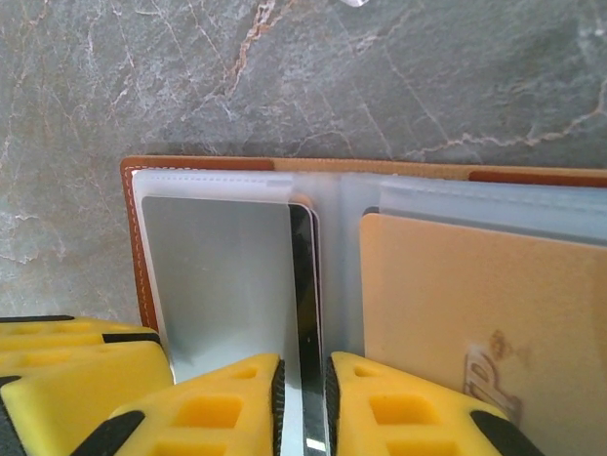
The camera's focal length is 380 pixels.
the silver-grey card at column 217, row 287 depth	0.101 m
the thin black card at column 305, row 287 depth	0.087 m
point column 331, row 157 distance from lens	0.084 m
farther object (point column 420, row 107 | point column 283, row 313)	Point column 283, row 313
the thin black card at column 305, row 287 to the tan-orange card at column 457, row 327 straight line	0.033 m
